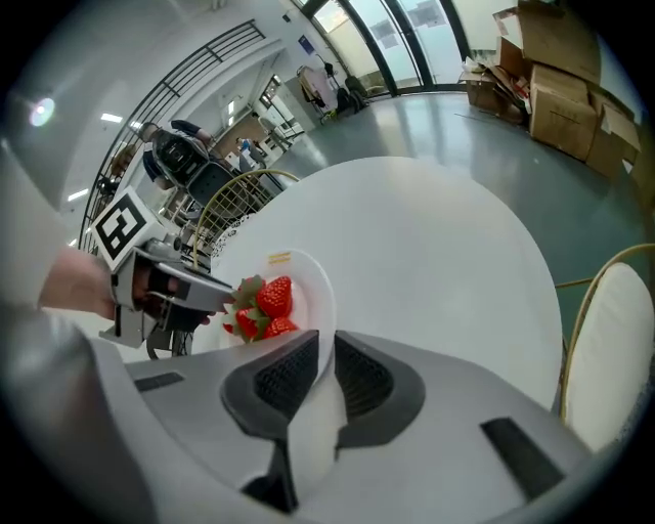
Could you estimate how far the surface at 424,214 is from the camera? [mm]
135 mm
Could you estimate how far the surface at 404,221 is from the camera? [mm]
144 mm
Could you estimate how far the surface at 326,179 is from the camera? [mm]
266 mm
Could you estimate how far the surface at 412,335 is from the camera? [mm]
97 mm
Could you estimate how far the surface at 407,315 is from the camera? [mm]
106 mm
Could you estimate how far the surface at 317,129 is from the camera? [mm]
3326 mm
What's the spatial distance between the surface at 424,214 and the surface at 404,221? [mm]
21 mm
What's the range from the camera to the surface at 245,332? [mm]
140 mm
